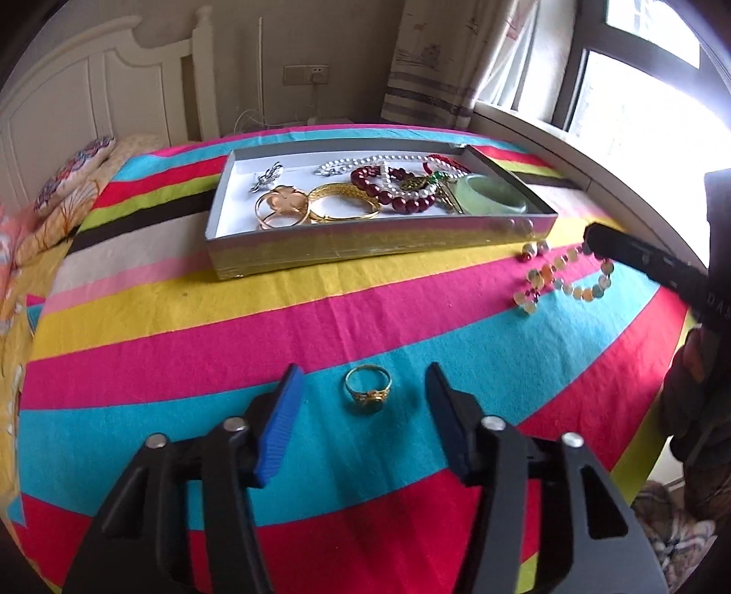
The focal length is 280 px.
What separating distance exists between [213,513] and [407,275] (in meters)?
0.17

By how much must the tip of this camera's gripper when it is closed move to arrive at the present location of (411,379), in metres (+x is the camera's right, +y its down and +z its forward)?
(0.023, 0.004, 0.003)

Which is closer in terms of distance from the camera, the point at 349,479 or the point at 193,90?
the point at 349,479

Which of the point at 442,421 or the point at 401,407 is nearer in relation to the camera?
the point at 442,421

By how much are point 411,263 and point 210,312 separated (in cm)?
13.3

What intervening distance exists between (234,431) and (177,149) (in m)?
0.47

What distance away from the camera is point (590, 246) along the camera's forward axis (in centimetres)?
12.5

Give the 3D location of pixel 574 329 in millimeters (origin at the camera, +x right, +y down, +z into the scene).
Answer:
(155, 21, 164)

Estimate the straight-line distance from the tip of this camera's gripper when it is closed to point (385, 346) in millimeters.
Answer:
21

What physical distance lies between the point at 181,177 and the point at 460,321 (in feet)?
1.13

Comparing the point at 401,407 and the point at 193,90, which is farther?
the point at 193,90

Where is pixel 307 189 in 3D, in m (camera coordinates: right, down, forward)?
(-0.052, -0.102, 0.242)

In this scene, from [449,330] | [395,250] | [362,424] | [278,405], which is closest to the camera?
[278,405]

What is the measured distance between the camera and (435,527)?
0.284ft

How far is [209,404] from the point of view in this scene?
0.371 ft

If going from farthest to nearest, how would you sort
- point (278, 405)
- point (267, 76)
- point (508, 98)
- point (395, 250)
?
point (267, 76) > point (508, 98) > point (395, 250) > point (278, 405)

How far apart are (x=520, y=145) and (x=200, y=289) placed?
2.323 ft

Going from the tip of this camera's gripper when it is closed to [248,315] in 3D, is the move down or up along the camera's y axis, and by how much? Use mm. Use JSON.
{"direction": "up", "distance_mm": 26}

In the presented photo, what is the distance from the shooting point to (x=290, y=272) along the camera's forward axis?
17.3cm

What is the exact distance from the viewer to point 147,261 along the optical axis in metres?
0.17

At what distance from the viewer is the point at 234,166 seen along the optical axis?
24.3 cm

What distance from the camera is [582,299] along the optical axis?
18.5 cm

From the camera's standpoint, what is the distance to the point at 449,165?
0.30 metres

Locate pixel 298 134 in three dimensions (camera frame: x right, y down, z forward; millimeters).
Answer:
(-101, -256, 372)

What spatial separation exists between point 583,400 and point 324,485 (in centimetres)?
15.5

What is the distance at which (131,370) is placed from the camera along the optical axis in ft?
0.38

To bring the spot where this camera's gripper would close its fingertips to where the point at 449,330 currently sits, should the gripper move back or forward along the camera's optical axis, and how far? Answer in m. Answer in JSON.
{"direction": "forward", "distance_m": 0.024}
